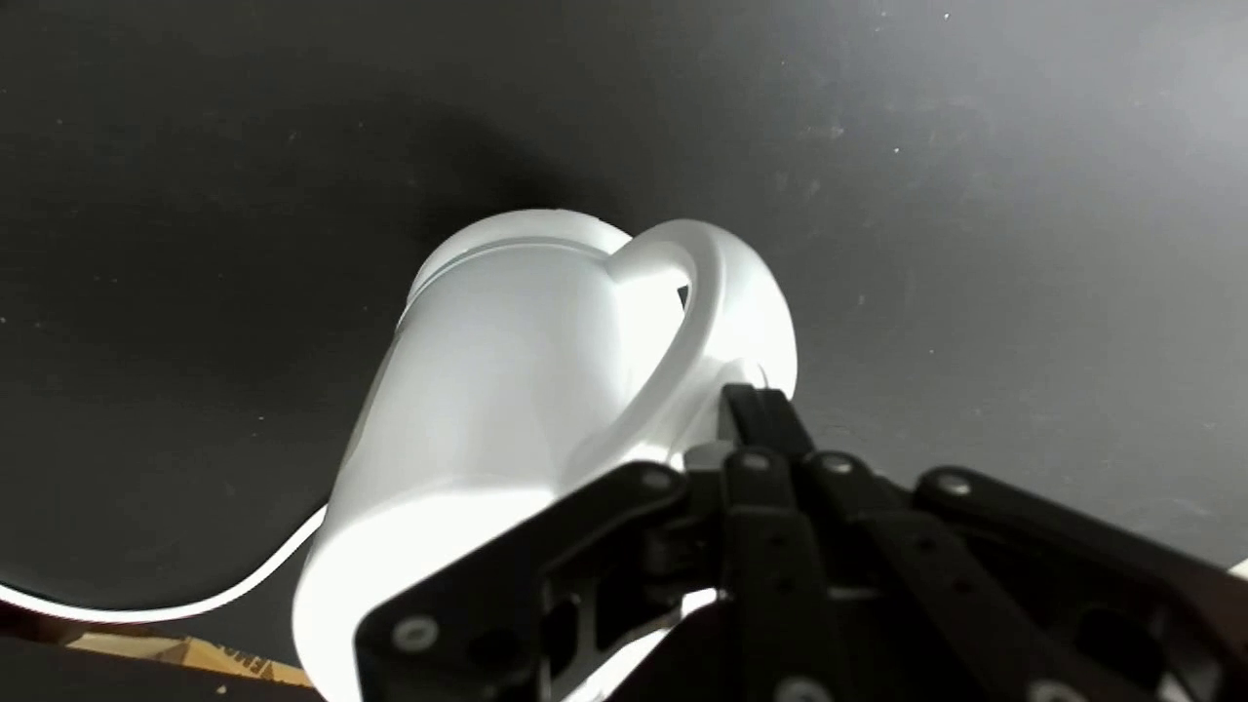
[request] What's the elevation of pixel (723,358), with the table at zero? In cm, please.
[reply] about 14.9 centimeters
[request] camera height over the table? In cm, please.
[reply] about 29.7 centimeters
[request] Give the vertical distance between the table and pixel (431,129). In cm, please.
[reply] about 0.0 centimeters
